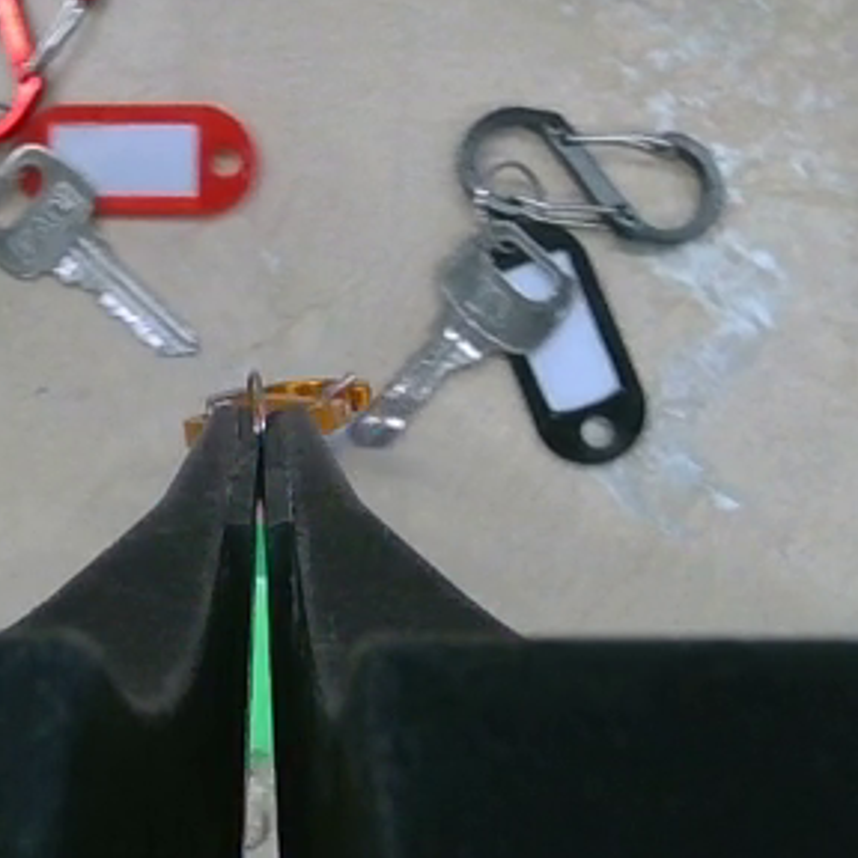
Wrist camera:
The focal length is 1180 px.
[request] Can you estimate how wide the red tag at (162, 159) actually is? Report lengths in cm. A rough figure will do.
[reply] About 2 cm
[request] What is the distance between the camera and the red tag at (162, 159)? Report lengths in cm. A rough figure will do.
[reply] About 24 cm
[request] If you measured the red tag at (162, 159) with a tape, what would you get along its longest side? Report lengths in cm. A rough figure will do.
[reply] About 4 cm
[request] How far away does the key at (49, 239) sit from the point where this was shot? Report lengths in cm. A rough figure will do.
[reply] About 24 cm
